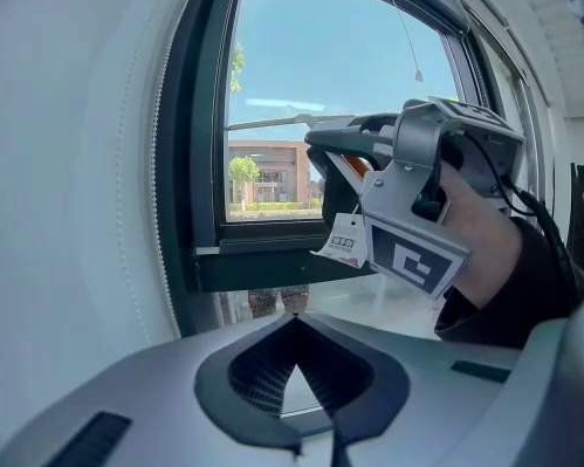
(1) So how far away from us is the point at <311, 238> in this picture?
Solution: 10.7 inches
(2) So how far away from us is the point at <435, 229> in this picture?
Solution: 2.6 inches
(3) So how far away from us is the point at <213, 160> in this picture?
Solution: 8.7 inches
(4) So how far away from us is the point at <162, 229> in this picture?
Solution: 7.2 inches
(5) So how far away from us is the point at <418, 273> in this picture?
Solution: 3.4 inches
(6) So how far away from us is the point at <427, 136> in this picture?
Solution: 3.1 inches
